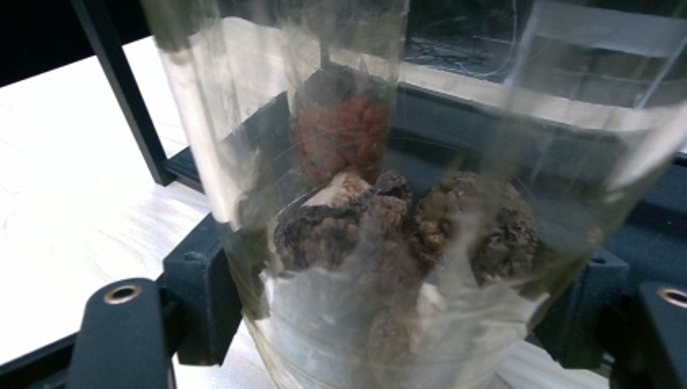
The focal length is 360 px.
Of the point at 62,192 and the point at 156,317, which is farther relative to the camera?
the point at 62,192

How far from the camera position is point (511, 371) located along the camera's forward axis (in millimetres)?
158

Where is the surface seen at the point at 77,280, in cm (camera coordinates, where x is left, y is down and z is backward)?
(13.9, 4.5, -18.4)

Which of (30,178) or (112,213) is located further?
(30,178)

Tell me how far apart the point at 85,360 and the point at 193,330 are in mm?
24

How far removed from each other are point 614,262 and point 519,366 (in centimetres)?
11.5

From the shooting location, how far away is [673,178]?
0.804 feet

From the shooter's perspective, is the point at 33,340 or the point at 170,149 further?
the point at 170,149

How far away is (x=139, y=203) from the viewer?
22.6cm

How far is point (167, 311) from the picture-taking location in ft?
0.221

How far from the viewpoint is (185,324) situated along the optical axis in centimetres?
7.2

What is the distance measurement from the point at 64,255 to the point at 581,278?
23.8cm

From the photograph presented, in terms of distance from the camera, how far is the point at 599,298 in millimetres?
70

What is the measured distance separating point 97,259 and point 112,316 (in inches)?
6.59

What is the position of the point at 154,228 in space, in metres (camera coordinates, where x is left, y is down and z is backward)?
(0.113, 0.020, -0.211)

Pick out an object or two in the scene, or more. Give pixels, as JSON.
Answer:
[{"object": "clear jar", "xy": [381, 201]}]

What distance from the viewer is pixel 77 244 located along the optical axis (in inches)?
7.89

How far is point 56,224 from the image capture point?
21.1 centimetres
